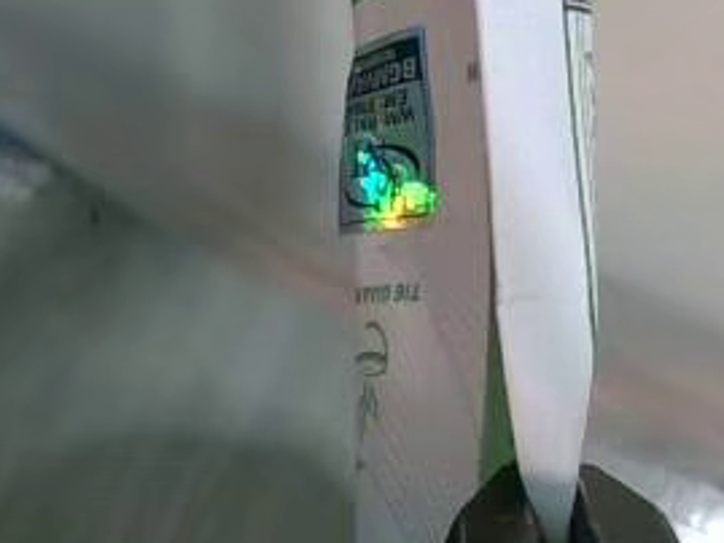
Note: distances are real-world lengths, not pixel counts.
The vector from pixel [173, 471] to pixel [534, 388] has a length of 648 mm.
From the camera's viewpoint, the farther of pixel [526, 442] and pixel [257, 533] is pixel [257, 533].
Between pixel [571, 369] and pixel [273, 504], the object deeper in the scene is pixel [273, 504].
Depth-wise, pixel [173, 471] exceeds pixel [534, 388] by 621 mm.
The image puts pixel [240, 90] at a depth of 254 mm.
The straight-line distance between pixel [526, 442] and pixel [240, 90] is 175 mm.
